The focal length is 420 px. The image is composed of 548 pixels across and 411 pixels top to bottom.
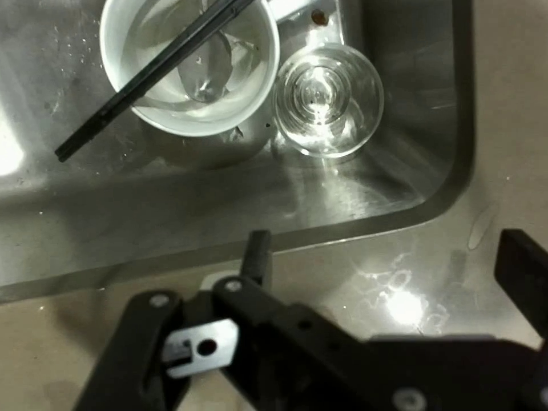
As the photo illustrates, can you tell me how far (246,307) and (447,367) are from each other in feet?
0.16

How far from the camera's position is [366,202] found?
238mm

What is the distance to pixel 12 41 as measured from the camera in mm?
344

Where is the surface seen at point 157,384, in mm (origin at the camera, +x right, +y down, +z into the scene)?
(-23, 35, 85)

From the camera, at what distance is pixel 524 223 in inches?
7.57

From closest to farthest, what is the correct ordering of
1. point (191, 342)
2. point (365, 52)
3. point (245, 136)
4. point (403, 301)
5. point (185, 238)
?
point (191, 342)
point (403, 301)
point (185, 238)
point (365, 52)
point (245, 136)

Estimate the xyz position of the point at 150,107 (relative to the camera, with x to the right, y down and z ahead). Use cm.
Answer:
(-8.3, -6.7, 29.4)

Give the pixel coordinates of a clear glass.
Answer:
(329, 103)

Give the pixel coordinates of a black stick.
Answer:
[147,79]

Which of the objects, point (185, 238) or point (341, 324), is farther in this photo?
point (185, 238)

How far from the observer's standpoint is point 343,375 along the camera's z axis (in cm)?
7.4

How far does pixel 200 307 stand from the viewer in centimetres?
11.7

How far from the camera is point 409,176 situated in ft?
0.80

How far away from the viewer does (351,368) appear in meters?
0.08

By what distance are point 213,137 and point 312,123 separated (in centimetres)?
8.5

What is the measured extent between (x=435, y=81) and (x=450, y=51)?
28 mm

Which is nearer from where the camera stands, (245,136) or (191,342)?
(191,342)

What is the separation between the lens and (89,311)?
20.5cm

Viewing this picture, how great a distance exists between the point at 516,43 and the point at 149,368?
0.584 feet
